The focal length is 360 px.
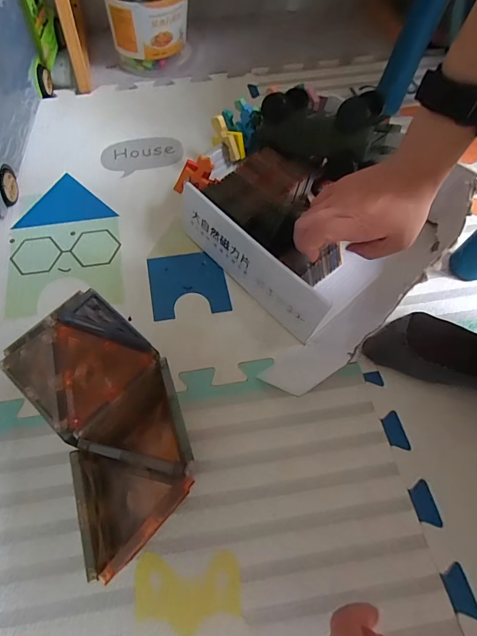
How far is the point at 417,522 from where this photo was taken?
14.81 inches

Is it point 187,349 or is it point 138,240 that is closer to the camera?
point 187,349

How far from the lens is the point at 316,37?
85.0 centimetres

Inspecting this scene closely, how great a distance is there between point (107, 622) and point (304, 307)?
0.350 m

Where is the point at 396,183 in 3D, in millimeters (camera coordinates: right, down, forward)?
(140, -124, 352)

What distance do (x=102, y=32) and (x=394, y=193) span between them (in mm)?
777

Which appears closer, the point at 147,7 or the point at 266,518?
the point at 266,518

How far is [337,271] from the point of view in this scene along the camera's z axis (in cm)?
49.2

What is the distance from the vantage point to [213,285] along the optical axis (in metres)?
0.473

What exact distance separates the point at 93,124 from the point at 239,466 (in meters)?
0.574

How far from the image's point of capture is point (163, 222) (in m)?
0.513

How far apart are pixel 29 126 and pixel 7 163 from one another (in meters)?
0.123

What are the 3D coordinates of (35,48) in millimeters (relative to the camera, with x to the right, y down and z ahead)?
(-351, -462, 576)

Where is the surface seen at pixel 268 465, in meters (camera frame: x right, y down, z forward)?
(0.027, 0.152, 0.382)

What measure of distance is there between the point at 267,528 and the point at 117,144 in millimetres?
581

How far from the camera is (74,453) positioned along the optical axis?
0.225 metres

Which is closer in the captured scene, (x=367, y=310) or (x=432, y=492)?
(x=432, y=492)

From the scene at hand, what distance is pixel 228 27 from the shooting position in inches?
31.45

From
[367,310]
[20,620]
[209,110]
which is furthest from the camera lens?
[209,110]

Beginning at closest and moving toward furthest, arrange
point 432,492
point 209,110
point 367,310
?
point 432,492, point 367,310, point 209,110

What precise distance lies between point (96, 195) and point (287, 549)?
1.688 feet

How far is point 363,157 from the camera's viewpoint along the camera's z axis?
0.458 meters

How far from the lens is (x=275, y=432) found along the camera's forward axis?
1.298 feet
